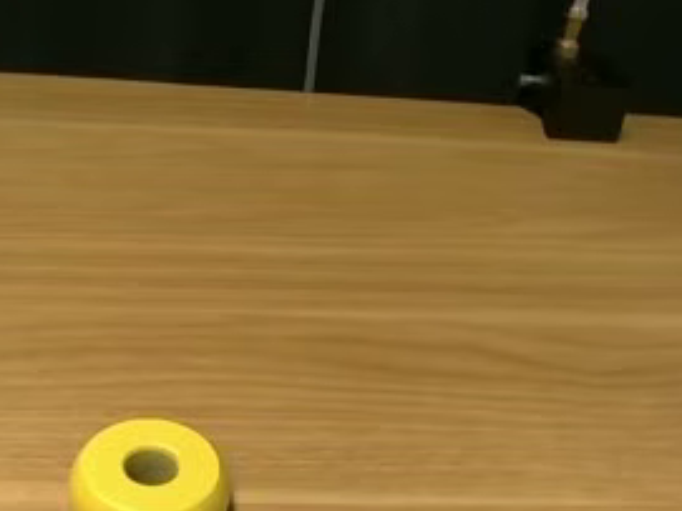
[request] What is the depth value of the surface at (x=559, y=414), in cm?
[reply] It's 37.6 cm away.
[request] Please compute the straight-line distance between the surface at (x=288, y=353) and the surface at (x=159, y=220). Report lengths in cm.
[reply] It's about 11.2 cm.
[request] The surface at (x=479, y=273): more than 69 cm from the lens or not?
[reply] nope
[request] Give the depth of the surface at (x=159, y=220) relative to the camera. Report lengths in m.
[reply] Around 0.457 m.
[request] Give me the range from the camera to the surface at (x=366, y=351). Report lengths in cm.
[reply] Depth: 39.3 cm.
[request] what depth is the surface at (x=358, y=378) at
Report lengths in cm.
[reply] It's 37.5 cm away.
